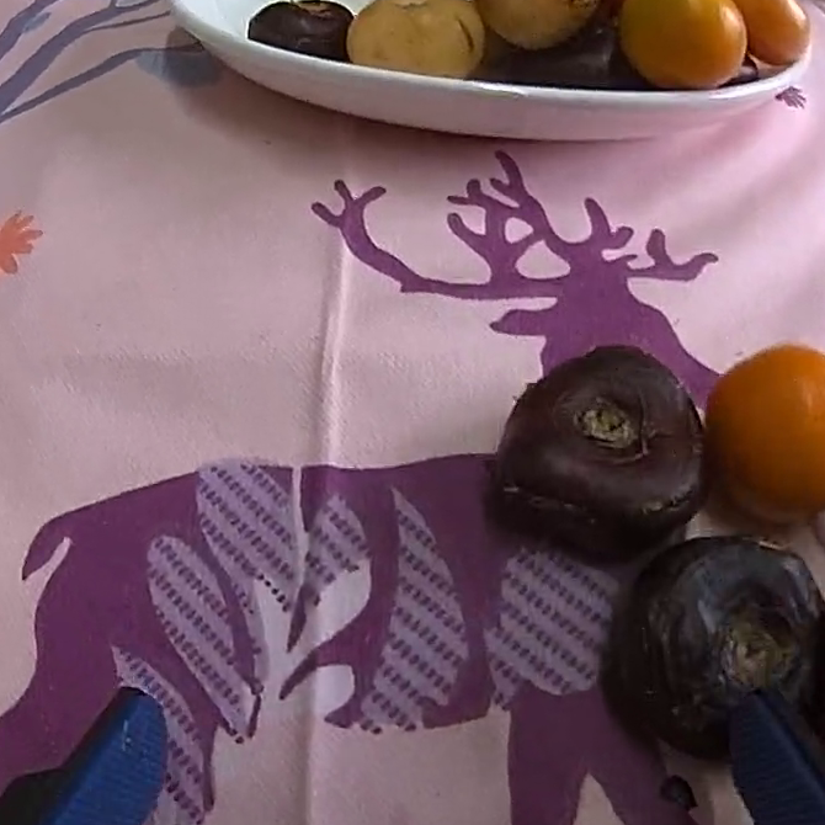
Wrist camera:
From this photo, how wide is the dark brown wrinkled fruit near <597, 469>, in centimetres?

Maybe 3.9 centimetres.

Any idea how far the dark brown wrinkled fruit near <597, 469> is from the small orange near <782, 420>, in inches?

It's about 1.6 inches.

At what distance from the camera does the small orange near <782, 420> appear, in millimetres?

139 millimetres.

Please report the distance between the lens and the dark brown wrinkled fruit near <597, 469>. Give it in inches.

Close to 5.4 inches.

